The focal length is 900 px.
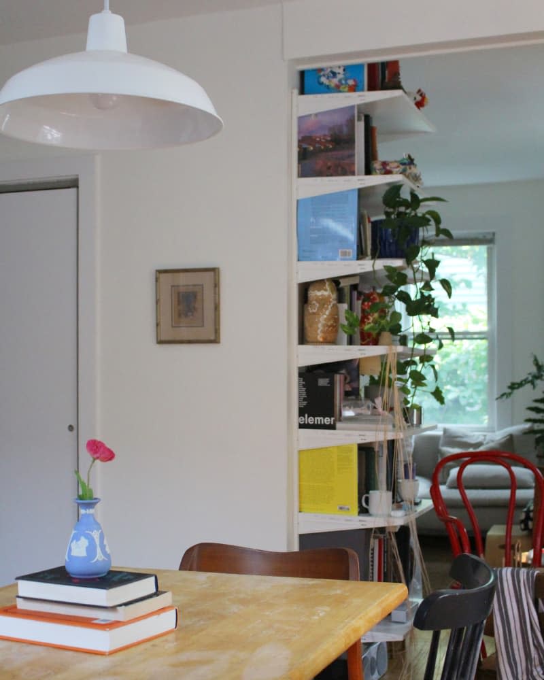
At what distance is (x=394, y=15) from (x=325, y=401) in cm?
161

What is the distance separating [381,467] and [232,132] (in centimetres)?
159

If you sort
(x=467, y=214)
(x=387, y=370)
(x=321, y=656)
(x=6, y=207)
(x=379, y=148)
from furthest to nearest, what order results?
(x=467, y=214) → (x=379, y=148) → (x=6, y=207) → (x=387, y=370) → (x=321, y=656)

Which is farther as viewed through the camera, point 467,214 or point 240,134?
point 467,214

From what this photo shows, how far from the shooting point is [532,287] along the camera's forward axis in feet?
25.2

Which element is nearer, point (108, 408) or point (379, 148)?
point (108, 408)

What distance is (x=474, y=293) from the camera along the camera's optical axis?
7.93 m

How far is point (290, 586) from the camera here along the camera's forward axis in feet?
6.66

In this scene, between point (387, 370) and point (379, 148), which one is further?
point (379, 148)

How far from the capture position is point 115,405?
4094mm

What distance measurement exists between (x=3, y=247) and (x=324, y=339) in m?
1.70

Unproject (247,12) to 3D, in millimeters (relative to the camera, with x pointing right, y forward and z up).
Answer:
(-105, 3922, 1430)

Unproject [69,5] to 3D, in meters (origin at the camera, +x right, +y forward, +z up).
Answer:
(-0.87, 3.83, 1.43)

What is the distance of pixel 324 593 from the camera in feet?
6.39

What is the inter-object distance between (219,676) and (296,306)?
100 inches

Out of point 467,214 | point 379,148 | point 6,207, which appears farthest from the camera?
point 467,214

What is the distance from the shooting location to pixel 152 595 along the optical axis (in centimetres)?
166

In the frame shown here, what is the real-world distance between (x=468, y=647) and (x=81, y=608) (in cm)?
68

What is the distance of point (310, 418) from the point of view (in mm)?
3828

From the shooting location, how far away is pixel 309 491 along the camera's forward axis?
3.83 meters

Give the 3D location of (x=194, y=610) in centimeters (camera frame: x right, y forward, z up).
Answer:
(-16, 181, -55)

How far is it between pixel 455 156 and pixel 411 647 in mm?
3928

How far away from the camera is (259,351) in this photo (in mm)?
3859
